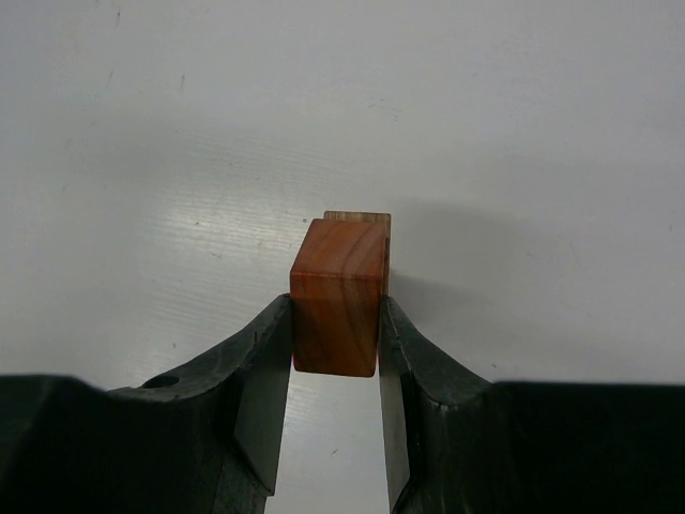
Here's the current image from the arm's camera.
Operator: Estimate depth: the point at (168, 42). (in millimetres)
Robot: Roughly 362mm from the viewpoint.
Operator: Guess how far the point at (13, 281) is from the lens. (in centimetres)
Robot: Somewhere near 34cm.
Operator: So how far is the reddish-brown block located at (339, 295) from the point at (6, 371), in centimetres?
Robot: About 34cm, straight-line.
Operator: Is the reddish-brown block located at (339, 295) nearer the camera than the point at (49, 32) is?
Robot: yes
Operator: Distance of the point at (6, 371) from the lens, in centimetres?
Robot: Approximately 33cm.
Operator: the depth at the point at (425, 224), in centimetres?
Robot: I'd estimate 33cm.
